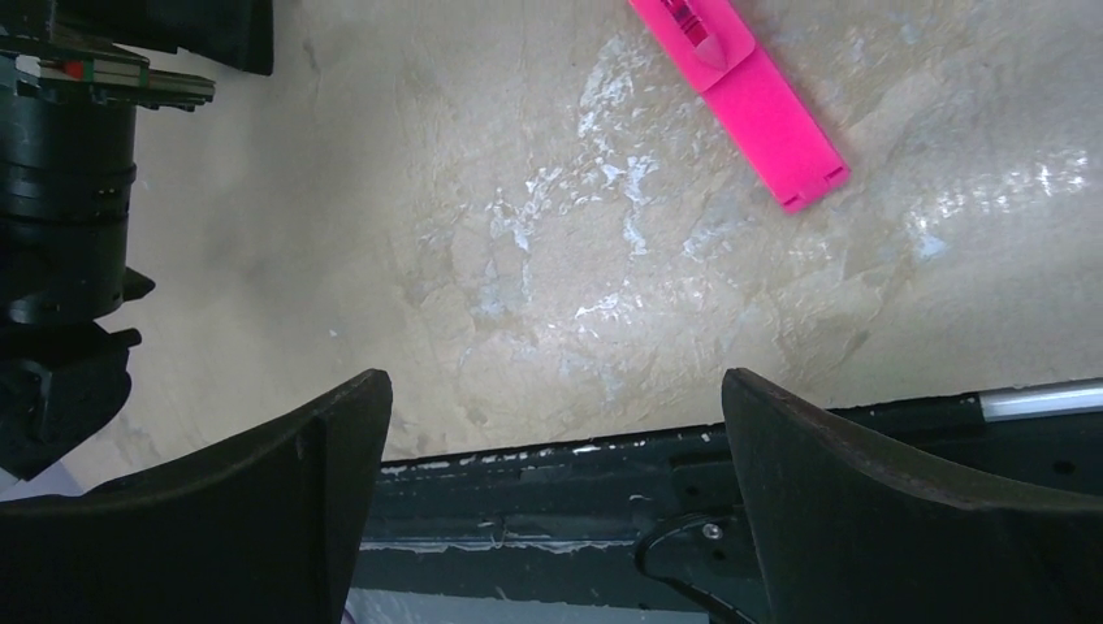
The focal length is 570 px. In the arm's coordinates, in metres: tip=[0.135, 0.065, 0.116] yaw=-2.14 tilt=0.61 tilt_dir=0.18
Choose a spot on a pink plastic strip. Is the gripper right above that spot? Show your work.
Pink plastic strip: at (699, 29)
Going straight down, the gripper lands at: (670, 251)
Offset right in the image ≈ 0.007 m
Offset up in the image ≈ 0.083 m
Image right, in the arm's axes = (cos(yaw), sin(yaw)) = (cos(-2.14), sin(-2.14)) = (-0.539, -0.842)
Image up, in the arm's axes = (-sin(yaw), cos(yaw)) = (0.842, -0.539)
Move = offset right · image right + offset up · image up = 0.007 · (-0.539, -0.842) + 0.083 · (0.842, -0.539) = (0.066, -0.051) m
Target = tip + move = (0.135, 0.065) + (0.066, -0.051) = (0.201, 0.014) m
Length of the move = √(0.066² + (-0.051)²) = 0.083 m
Lined up (within 0.02 m)? 0.083 ≥ 0.02, so no
